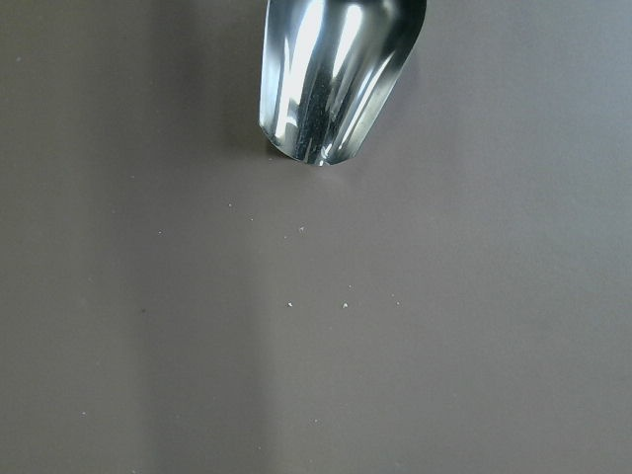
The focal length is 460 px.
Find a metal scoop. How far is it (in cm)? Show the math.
Pixel: (334, 53)
Opposite edges: (262, 82), (395, 82)
Size in the image = 395 - 262 = 133 px
True size ≈ 8.6 cm
Distance from the camera = focal length * true size / size in the image = 460 * 8.6 / 133 = 29.7 cm
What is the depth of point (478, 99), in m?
0.32
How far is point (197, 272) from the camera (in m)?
0.33
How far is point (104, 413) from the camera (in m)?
0.33
